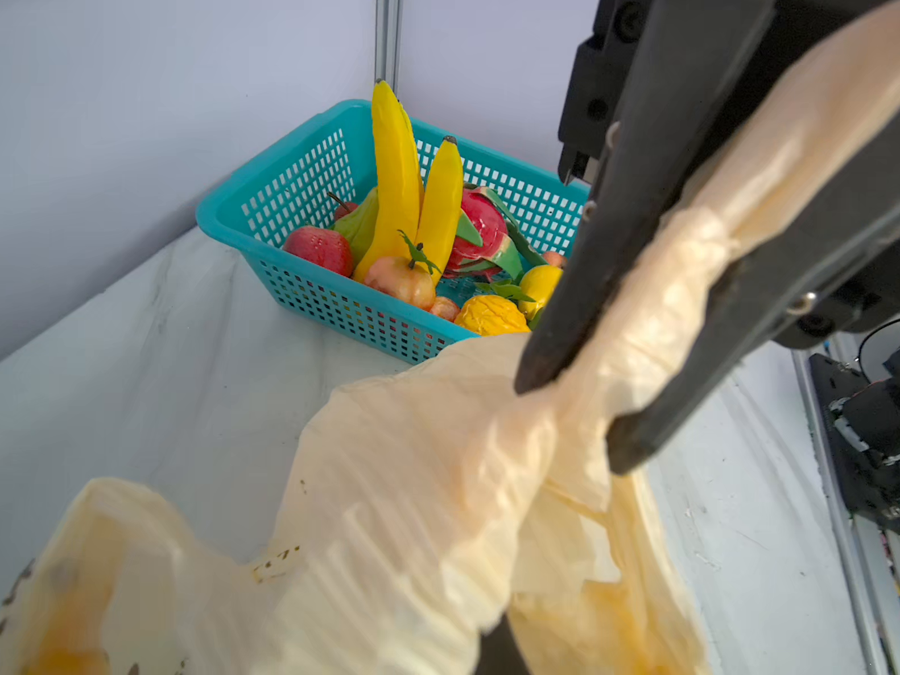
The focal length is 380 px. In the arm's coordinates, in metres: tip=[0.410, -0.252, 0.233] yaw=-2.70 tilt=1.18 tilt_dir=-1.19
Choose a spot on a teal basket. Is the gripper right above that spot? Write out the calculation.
Teal basket: at (287, 186)
Going straight down, the gripper lands at: (405, 635)
Gap right in the image ≈ -0.145 m
Gap up in the image ≈ 0.318 m
Image right, in the arm's axes = (cos(yaw), sin(yaw)) = (cos(-2.70), sin(-2.70)) = (-0.904, -0.427)
Image up, in the arm's axes = (-sin(yaw), cos(yaw)) = (0.427, -0.904)
Move = gap right × image right + gap up × image up = -0.145 × (-0.904, -0.427) + 0.318 × (0.427, -0.904) = (0.267, -0.226) m
Target = tip + move = (0.410, -0.252) + (0.267, -0.226) = (0.677, -0.478) m
Distance to move = √(0.267² + (-0.226)²) = 0.350 m
Lined up (within 0.02 m)? 0.350 ≥ 0.02, so no
